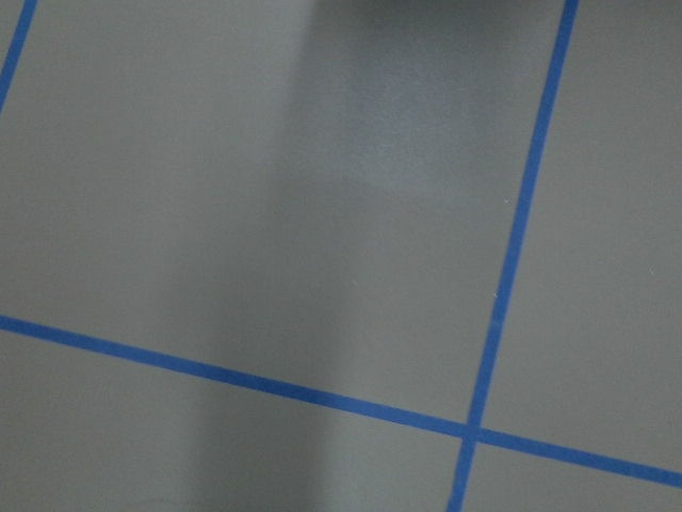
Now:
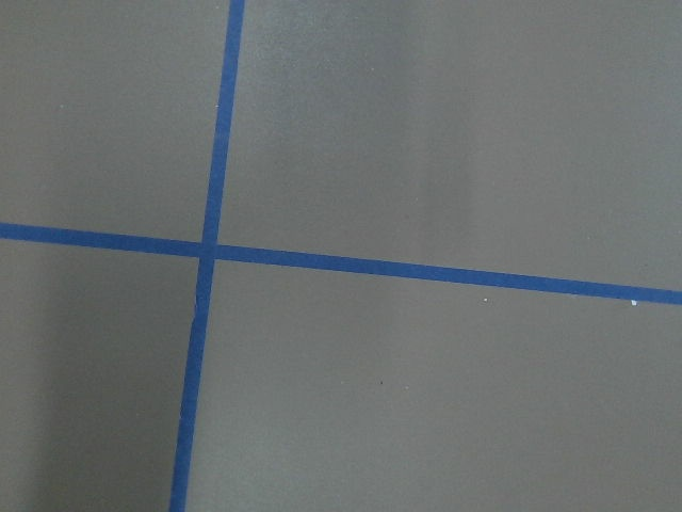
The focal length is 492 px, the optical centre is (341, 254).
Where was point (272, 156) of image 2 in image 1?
[542, 347]
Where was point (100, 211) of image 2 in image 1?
[379, 382]
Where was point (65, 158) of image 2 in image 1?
[354, 328]
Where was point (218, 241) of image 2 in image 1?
[482, 424]
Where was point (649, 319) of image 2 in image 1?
out of view
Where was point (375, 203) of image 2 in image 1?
[639, 406]
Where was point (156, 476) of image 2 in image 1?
out of view
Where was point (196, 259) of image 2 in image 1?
[459, 440]
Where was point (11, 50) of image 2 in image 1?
[317, 223]
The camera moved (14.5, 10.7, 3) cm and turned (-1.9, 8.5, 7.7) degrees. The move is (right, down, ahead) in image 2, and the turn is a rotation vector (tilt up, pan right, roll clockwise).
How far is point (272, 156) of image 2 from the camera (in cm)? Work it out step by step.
Match in image 1: (542, 347)
Lens distortion: small
Corrected for the turn = (542, 347) rotated by (1.9, -8.5, -7.7) degrees = (469, 305)
Shift in x = 469 - 272 = 197 px
Pixels from centre = 469 - 341 = 128 px
Depth = (focal length * move right - pixels from centre * move ahead) / shift = (492 * 14.5 - 128 * 3) / 197 = (7134 - 384) / 197 = 6750 / 197 = 34.3 cm
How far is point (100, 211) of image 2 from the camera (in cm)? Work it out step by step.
Match in image 1: (379, 382)
Lens distortion: small
Corrected for the turn = (379, 382) rotated by (1.9, -8.5, -7.7) degrees = (322, 363)
Shift in x = 322 - 100 = 222 px
Pixels from centre = 322 - 341 = -19 px
Depth = (focal length * move right - pixels from centre * move ahead) / shift = (492 * 14.5 - (-19) * 3) / 222 = (7134 - (-57)) / 222 = 7191 / 222 = 32.4 cm
